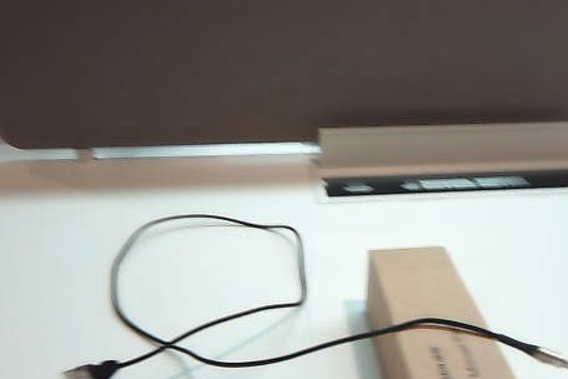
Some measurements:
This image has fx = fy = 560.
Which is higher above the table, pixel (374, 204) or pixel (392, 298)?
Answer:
pixel (392, 298)
